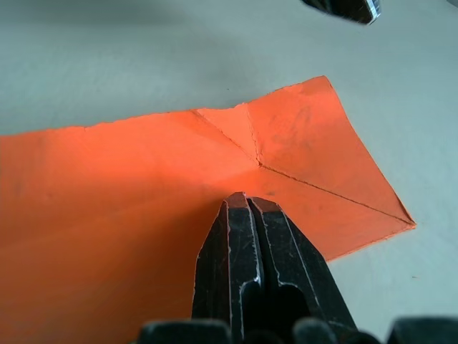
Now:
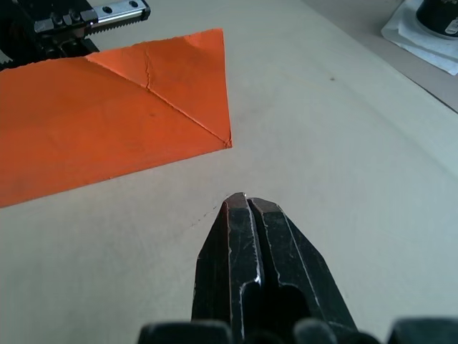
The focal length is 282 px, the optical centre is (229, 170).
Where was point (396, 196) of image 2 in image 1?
out of view
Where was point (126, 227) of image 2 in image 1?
out of view
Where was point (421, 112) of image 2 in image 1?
out of view
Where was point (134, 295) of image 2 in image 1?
out of view
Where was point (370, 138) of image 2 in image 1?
out of view
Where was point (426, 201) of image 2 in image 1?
out of view
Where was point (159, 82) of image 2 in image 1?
moved
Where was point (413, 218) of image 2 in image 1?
out of view
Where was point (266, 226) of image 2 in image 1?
on the gripper
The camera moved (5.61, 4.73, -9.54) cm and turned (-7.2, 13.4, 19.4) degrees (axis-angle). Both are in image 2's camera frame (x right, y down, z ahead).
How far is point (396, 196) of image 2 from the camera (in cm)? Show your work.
Same point in image 1: out of view, so can't triangulate
Estimated depth: about 18.0 cm
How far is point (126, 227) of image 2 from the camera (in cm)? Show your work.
Same point in image 1: out of view, so can't triangulate
Estimated depth: about 15.8 cm
